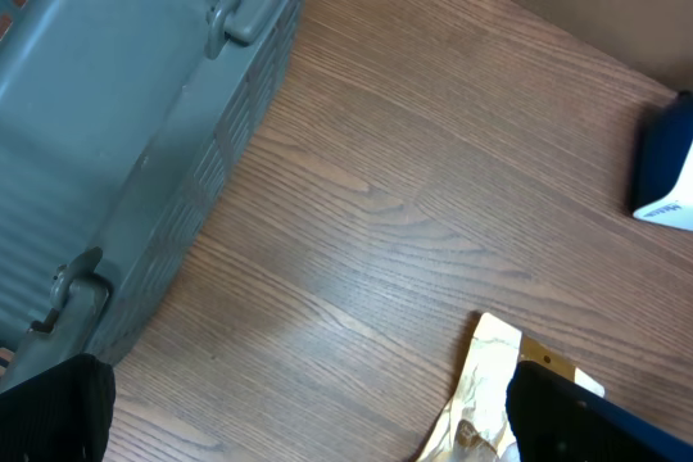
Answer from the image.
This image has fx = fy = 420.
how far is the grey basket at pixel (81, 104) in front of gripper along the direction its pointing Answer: 13.3 in ahead.
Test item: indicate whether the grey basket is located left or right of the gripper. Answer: That's left.
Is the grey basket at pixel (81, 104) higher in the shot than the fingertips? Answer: Yes.
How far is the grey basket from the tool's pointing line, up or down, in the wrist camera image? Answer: Offset is 0.3 in up.
